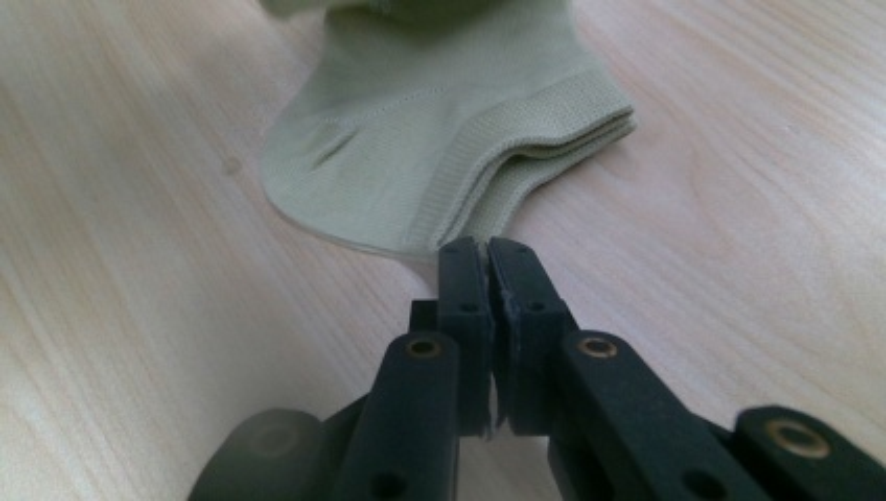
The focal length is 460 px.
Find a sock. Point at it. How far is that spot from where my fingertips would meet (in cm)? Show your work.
Where the fingertips would meet: at (478, 276), depth: about 11.2 cm
Sock: at (456, 101), depth: about 12.9 cm
Ahead = object depth - fingertip depth = 12.9 - 11.2 = 1.7 cm
Right of the fingertips: about -0.5 cm
Down from the fingertips: about -4.9 cm
Total distance = sqrt(ahead^2 + right^2 + down^2) = sqrt(1.7^2 + (-0.5)^2 + (-4.9)^2) = 5.2 cm
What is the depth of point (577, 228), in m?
0.120
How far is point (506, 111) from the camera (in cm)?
11.4
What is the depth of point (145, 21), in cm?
16.0
